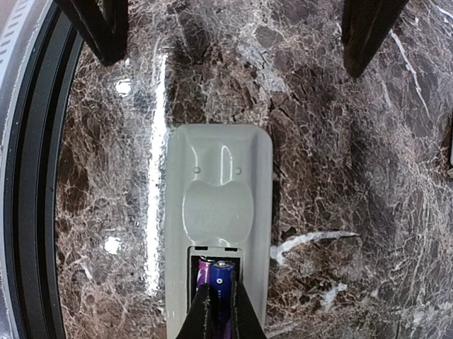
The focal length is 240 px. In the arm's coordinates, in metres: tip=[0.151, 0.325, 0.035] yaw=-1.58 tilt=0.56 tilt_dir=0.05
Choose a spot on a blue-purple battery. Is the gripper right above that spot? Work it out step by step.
Blue-purple battery: at (221, 270)
Where the gripper would land: (220, 292)
Error right in the image ≈ 0.001 m
Error up in the image ≈ 0.012 m
Image right, in the arm's axes = (cos(yaw), sin(yaw)) = (cos(-1.58), sin(-1.58)) = (-0.009, -1.000)
Image up, in the arm's axes = (-sin(yaw), cos(yaw)) = (1.000, -0.009)
Move = error right × image right + error up × image up = 0.001 × (-0.009, -1.000) + 0.012 × (1.000, -0.009) = (0.012, -0.001) m
New position = tip + move = (0.151, 0.325) + (0.012, -0.001) = (0.163, 0.324) m
Distance to move = √(0.012² + (-0.001)²) = 0.012 m
Lined up (within 0.02 m)? 0.012 < 0.02, so yes
